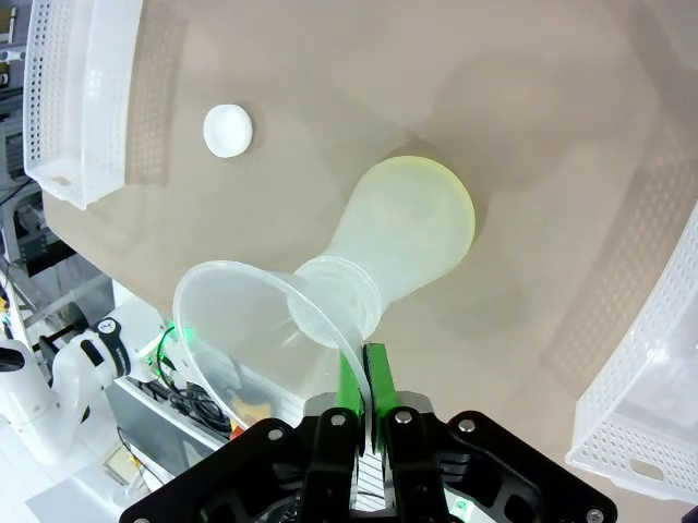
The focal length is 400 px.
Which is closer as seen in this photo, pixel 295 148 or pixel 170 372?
pixel 295 148

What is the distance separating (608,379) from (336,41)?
36.8 cm

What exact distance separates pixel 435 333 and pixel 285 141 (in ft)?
0.751

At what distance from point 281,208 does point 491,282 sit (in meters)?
0.208

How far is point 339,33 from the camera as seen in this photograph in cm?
29.1

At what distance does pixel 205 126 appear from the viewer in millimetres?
367

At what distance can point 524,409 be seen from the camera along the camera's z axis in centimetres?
35.5

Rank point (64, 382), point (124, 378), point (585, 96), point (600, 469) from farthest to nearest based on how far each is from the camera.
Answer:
point (124, 378) → point (64, 382) → point (600, 469) → point (585, 96)

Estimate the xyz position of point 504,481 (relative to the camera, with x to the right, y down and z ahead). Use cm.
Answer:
(4.0, 5.5, 8.7)

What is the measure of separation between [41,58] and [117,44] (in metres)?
0.197

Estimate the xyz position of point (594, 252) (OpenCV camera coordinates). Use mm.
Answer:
(197, -13, 277)

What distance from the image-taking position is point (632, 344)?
0.263m

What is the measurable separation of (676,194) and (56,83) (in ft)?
2.516

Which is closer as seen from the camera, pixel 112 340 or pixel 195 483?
pixel 195 483

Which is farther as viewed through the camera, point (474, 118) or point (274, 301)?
point (474, 118)

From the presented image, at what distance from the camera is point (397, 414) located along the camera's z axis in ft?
0.345

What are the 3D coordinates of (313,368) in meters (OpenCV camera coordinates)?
(-0.017, 0.046, 0.178)

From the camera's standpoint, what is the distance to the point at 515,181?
0.936ft

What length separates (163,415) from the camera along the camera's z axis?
828 millimetres

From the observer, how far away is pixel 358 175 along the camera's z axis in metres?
0.336

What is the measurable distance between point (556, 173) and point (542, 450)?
0.291 m

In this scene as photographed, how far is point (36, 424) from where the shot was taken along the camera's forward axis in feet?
1.550

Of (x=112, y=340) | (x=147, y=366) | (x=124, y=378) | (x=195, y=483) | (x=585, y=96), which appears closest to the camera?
(x=195, y=483)
